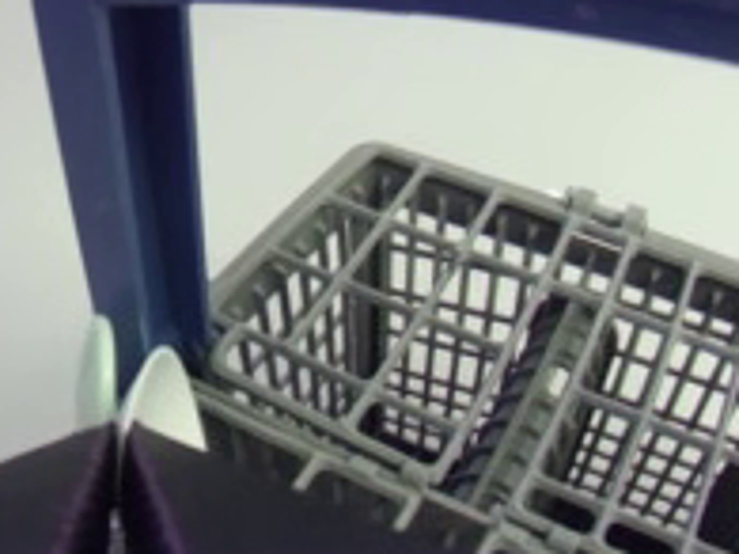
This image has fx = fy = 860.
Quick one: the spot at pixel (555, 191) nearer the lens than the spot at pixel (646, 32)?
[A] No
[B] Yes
A
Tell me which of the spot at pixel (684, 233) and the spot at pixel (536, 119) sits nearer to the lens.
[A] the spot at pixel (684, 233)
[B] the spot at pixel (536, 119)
A
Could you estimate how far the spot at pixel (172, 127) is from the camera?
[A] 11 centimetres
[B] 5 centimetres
A
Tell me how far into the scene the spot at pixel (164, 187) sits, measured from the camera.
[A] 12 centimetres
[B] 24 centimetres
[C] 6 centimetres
A
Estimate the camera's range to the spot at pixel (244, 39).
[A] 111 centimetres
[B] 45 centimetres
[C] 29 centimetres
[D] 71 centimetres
B
